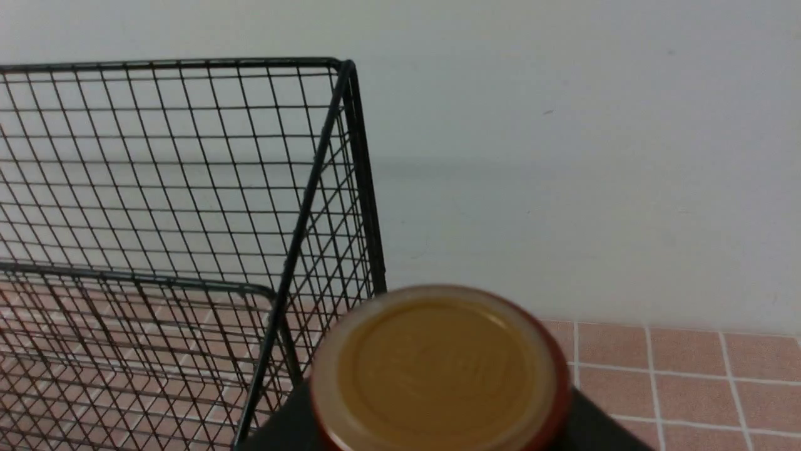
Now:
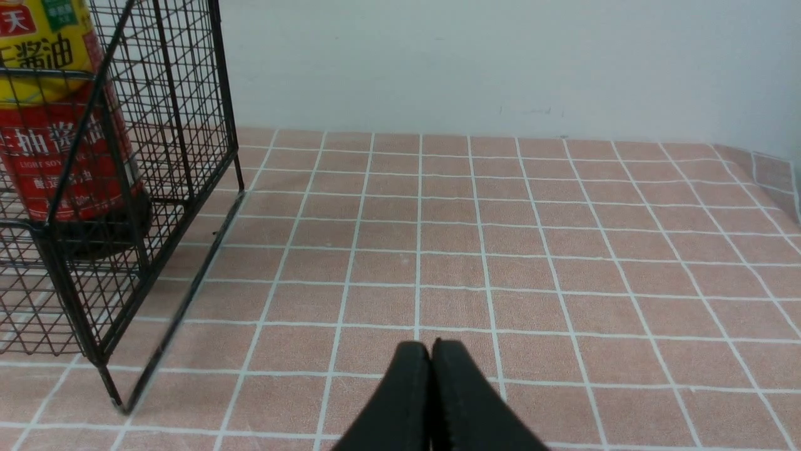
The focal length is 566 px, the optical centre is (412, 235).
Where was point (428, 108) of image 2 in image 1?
[660, 295]
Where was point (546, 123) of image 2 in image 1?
out of view
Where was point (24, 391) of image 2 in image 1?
out of view
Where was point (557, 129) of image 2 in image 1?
out of view
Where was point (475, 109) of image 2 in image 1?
[733, 299]
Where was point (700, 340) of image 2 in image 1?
out of view
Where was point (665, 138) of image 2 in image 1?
out of view
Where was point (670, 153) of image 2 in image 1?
out of view
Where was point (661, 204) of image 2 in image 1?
out of view
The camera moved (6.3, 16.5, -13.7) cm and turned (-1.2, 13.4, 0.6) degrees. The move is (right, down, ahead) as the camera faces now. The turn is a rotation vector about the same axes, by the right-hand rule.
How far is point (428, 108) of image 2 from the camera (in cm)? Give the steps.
Same point in image 1: (660, 295)
Lens distortion: small
Without the rotation = (660, 295) rotated by (1.2, -13.4, -0.6) degrees = (515, 278)
Shift in y = 278 - 108 = 170 px
Pixels from centre = 278 - 235 = 43 px
Depth = (focal length * move down - pixels from centre * move ahead) / shift = (566 * 16.5 - 43 * (-13.7)) / 170 = (9339 - (-589.1)) / 170 = 9928.1 / 170 = 58.4 cm
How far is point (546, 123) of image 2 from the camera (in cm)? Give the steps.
Same point in image 1: out of view, so can't triangulate
Estimated depth ~ 59.5 cm
